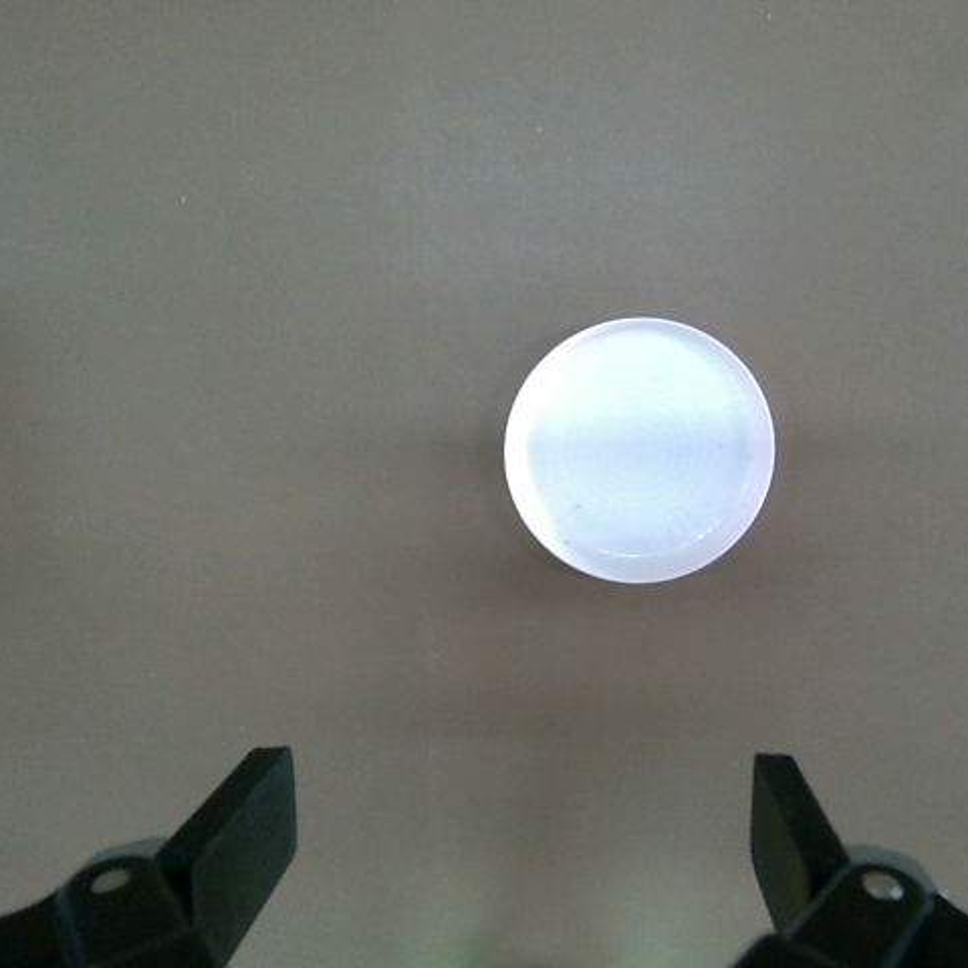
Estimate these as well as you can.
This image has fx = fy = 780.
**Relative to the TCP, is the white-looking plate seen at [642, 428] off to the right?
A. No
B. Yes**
B. Yes

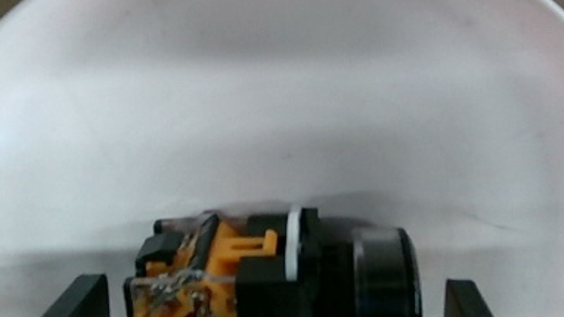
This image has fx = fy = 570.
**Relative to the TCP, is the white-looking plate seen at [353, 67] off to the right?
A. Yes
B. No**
A. Yes

